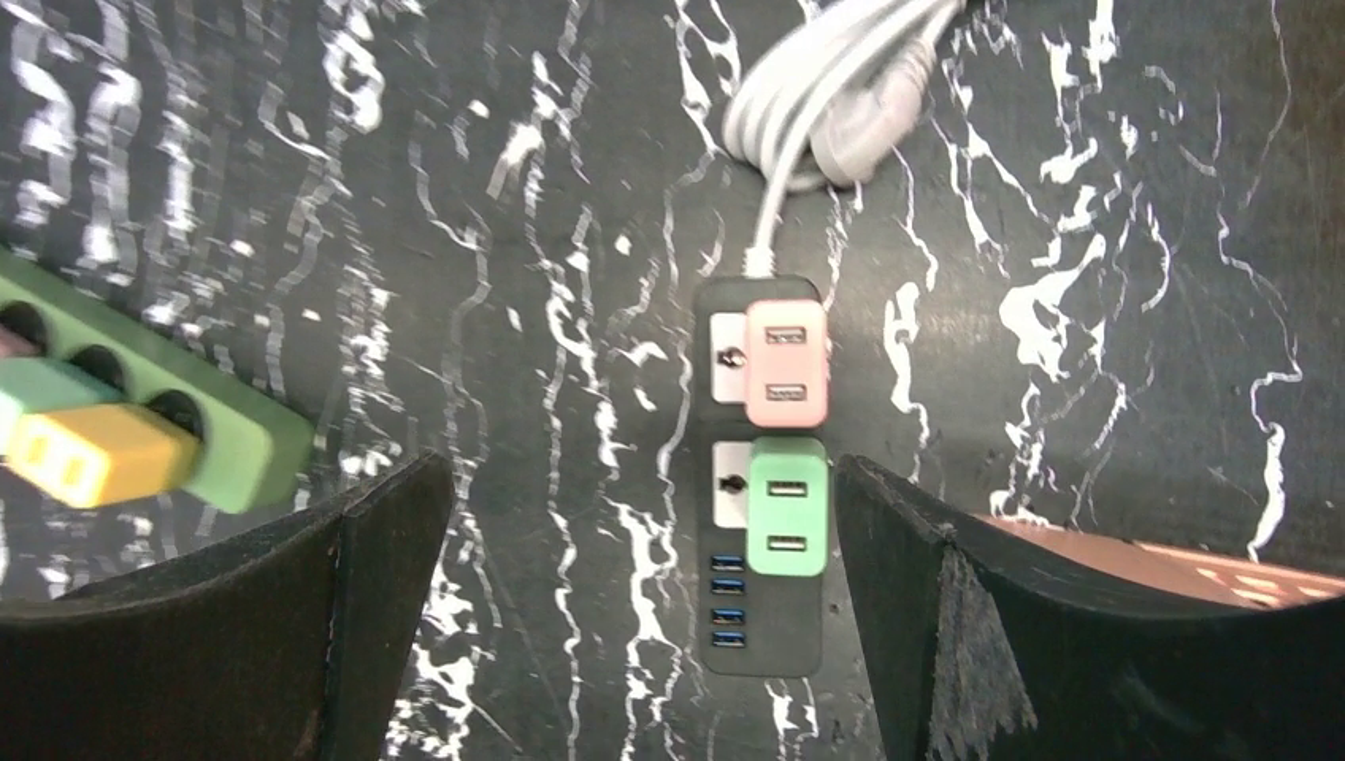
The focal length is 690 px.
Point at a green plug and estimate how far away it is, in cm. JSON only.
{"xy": [787, 471], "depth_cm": 22.0}
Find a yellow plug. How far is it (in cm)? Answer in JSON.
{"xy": [100, 452], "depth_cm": 26.1}
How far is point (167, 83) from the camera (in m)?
0.330
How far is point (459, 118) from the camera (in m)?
0.308
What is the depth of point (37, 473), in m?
0.264
